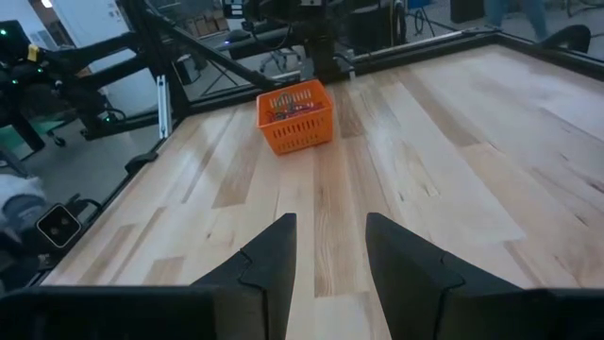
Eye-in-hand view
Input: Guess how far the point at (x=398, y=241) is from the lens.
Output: Roughly 0.082 metres from the viewpoint.
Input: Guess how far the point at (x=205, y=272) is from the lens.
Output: Roughly 0.299 metres from the viewpoint.
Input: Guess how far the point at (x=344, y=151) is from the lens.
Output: Roughly 0.427 metres from the viewpoint.
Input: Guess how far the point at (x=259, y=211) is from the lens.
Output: Roughly 0.360 metres from the viewpoint.
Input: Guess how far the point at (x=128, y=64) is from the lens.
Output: Roughly 0.774 metres from the viewpoint.
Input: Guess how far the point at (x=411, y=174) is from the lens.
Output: Roughly 0.348 metres from the viewpoint.
